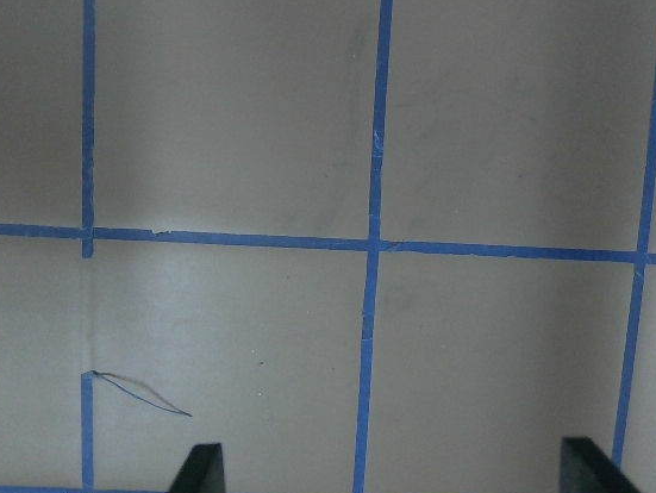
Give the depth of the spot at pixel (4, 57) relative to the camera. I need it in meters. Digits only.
0.466
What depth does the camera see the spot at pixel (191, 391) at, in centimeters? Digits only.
49.6
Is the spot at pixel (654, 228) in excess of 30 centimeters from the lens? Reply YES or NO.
YES
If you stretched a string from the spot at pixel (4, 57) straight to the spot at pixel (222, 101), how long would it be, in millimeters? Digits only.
182
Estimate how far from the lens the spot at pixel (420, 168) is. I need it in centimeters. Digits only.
47.2
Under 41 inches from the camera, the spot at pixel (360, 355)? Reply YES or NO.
YES
